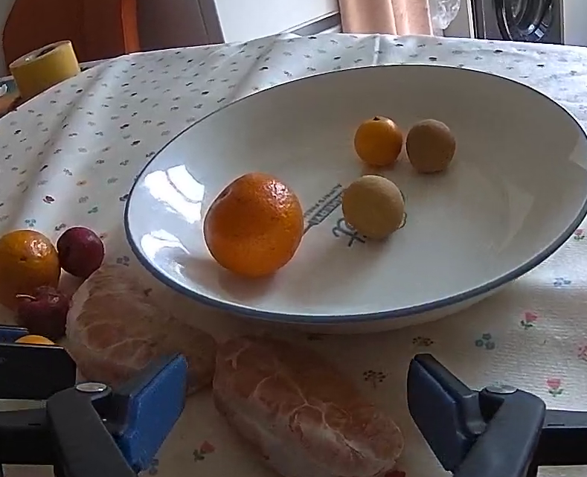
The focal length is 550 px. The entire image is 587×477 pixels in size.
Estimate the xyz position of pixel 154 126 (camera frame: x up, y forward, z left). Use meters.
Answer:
(0.086, 0.414, 0.107)

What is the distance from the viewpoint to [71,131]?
16.51 inches

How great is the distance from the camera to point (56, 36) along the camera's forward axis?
3.838 feet

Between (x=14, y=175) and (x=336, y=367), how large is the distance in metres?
0.330

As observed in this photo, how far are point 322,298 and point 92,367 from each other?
9.3 cm

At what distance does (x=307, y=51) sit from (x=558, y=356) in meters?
0.373

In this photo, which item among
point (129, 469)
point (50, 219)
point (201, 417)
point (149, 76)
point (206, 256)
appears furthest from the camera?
point (149, 76)

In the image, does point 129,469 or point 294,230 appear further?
point 294,230

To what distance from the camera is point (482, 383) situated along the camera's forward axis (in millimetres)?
174

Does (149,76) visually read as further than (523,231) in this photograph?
Yes

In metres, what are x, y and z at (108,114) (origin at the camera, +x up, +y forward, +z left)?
(0.108, 0.461, 0.162)

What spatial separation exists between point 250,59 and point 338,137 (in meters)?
0.250

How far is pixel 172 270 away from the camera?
8.13 inches

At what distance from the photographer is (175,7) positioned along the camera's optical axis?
3.560 ft

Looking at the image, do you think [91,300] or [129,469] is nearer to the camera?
[129,469]

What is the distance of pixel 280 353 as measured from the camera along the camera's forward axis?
187 mm

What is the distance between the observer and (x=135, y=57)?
62.8cm

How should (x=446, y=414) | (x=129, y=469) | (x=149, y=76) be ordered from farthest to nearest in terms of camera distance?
(x=149, y=76), (x=446, y=414), (x=129, y=469)

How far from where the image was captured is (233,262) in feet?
0.722

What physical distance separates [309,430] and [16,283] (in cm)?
16.4

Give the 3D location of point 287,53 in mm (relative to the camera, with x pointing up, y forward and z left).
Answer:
(160, 465, 5)

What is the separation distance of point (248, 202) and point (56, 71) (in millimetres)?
467

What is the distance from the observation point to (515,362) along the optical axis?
17.7cm
